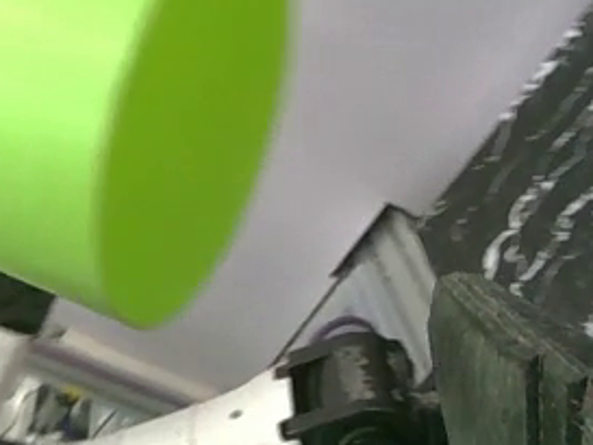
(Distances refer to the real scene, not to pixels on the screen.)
The point at x=402, y=318 and the point at x=591, y=435 sit about 656 mm from each other.
The camera is separated from the point at x=507, y=426 by 113 mm.
The direct distance between the point at x=77, y=246 and the point at x=59, y=315 works out to 729 mm.
Between the point at x=59, y=315 and the point at x=591, y=435, the lens is nearest to the point at x=591, y=435.
Checking the point at x=77, y=246 against the point at x=402, y=318, the one with less depth is the point at x=77, y=246.
The distance from the camera to the point at x=5, y=294 is 412 mm.
The scene depth at the point at x=352, y=220 is 833 mm.
